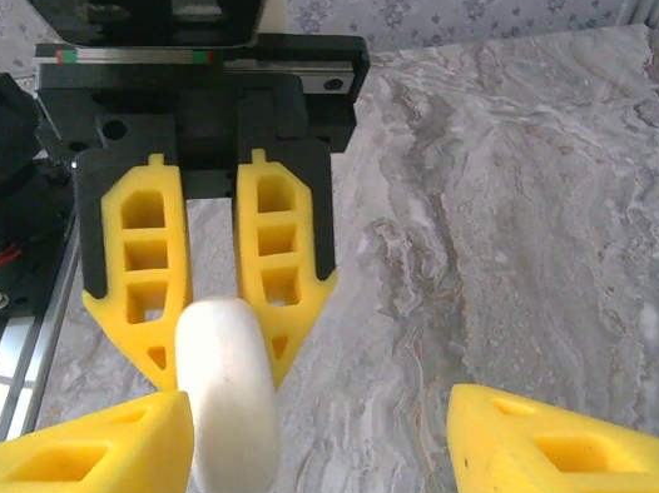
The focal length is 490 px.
the spot at <635, 461> vs the spot at <120, 304> farther: The spot at <120, 304>.
the spot at <385, 68> vs the spot at <383, 422> farther: The spot at <385, 68>.
the spot at <129, 284> vs the spot at <657, 145> farther: The spot at <657, 145>.
est. distance the spot at <129, 284> to the spot at <635, 461>: 4.3in.
the spot at <355, 458> camera range: 12.4in.
distance from the spot at <355, 458> to the spot at <383, 422>: 1.2in.
